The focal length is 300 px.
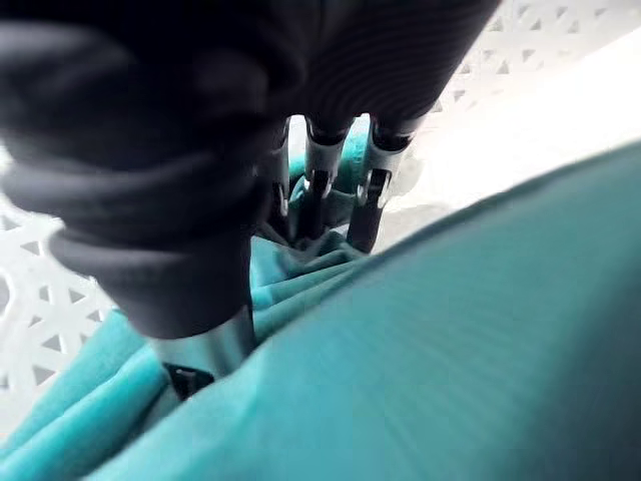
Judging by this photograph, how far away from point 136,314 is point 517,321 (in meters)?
0.083

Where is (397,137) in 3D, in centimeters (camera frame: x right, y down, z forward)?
(2.8, -3.9, 10.2)

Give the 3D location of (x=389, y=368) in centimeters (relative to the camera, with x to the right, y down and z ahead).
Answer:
(1.7, 2.6, 6.8)

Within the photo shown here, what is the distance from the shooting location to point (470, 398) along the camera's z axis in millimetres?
59

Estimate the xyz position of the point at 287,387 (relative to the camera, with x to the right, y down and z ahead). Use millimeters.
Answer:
(-6, 31, 68)

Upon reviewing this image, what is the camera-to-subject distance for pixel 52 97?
0.037 m

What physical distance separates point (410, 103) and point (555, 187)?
1.84 inches

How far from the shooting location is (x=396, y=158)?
0.389ft

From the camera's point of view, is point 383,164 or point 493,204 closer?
point 493,204

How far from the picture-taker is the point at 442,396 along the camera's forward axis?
60mm

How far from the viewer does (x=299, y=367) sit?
0.071 m

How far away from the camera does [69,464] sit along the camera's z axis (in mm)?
70

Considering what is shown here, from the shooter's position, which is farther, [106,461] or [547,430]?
[106,461]

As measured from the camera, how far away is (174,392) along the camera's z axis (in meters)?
0.082

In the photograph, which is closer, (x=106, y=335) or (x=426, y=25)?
(x=426, y=25)

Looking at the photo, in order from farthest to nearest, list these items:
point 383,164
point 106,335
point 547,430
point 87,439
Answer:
point 383,164, point 106,335, point 87,439, point 547,430

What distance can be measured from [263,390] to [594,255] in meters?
0.081

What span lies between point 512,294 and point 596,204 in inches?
1.29

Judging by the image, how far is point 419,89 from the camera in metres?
0.073

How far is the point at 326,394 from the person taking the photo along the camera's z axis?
6.6 centimetres

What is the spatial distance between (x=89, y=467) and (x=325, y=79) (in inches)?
4.10

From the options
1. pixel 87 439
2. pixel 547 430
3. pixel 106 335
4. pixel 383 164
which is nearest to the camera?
pixel 547 430

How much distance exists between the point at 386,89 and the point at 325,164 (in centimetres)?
5.8
